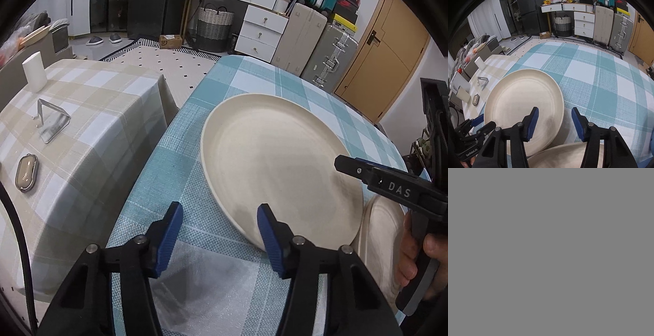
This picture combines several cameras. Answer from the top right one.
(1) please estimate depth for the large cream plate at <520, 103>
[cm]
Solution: Somewhere near 16.4 cm.
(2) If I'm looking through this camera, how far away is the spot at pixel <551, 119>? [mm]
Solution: 140 mm, roughly.
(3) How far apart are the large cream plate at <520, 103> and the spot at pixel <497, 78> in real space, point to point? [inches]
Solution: 13.3 in or so.
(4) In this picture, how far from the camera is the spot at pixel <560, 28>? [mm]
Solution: 1428 mm, roughly.
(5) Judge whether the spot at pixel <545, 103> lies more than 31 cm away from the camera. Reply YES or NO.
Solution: NO
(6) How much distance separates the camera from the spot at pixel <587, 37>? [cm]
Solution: It's about 136.7 cm away.
